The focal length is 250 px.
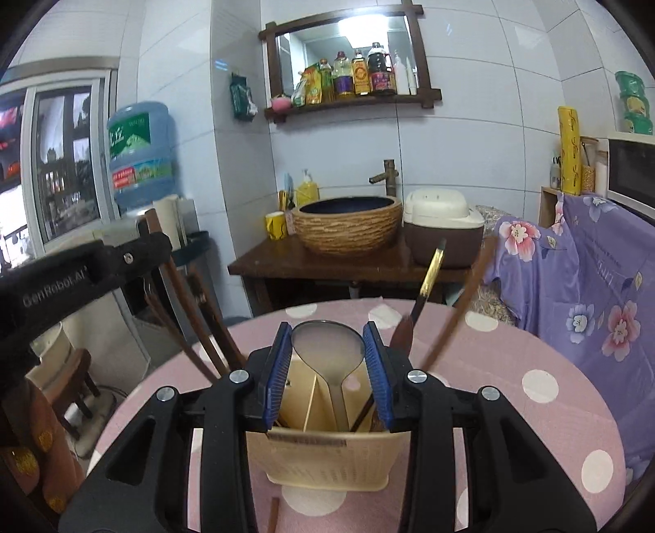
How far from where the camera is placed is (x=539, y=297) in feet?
1.637

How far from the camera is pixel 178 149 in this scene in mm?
780

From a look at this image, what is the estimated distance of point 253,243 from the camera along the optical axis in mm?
1002

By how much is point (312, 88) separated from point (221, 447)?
3.668 feet

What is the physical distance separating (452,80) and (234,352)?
1180mm

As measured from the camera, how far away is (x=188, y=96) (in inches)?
26.74

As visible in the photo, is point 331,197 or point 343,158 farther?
point 331,197

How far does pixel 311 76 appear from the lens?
83.3cm

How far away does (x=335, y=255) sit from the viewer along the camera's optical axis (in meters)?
0.782

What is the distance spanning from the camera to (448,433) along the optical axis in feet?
0.159

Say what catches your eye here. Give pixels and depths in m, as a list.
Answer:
- pink worktop (532, 369): 0.273 m
- metal spoon (328, 349): 0.121 m

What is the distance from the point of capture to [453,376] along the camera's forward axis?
313 millimetres

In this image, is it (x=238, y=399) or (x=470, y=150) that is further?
(x=470, y=150)

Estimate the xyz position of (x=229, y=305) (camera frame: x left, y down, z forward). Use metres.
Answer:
(0.420, 0.173, 1.015)

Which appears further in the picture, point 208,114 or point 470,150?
point 470,150

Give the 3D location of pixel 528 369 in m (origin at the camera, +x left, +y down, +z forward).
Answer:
(-0.316, 0.165, 0.276)

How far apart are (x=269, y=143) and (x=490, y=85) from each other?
1060mm

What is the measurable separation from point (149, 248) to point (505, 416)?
0.536ft
